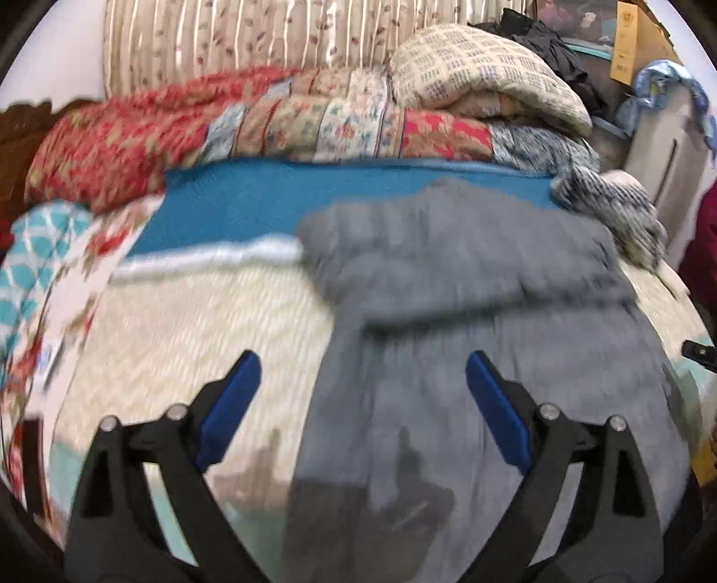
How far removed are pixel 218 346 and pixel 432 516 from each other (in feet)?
0.816

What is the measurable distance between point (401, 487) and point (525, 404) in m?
0.142

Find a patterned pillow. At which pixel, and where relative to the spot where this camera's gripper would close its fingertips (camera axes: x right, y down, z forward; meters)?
[484,76], offset (0.304, -0.554, 0.366)

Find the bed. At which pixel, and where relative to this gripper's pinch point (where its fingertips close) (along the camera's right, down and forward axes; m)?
(188, 323), offset (-0.197, 0.009, 0.136)

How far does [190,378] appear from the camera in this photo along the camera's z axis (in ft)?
0.725

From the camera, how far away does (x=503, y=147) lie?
1.934 feet

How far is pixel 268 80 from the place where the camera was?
745 millimetres

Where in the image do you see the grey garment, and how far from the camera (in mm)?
(471,314), 257 mm

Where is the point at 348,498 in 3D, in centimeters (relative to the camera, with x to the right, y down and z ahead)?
(-1.0, 15.0, 15.2)

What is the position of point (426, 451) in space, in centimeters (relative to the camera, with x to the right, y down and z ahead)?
(4.9, 12.8, 18.1)

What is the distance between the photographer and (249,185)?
502 millimetres

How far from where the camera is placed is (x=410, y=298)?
259mm

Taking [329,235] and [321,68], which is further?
[321,68]

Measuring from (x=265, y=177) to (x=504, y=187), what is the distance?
0.526 metres

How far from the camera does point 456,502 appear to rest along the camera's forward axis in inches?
5.82

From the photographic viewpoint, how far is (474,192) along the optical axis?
0.395 meters

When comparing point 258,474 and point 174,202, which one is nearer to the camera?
point 258,474

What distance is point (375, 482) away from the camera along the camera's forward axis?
0.163 metres

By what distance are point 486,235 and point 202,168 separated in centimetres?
59.0

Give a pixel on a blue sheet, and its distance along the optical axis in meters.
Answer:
(269, 202), 0.461 meters

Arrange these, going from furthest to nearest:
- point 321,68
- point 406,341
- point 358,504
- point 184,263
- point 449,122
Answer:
point 321,68
point 449,122
point 184,263
point 406,341
point 358,504
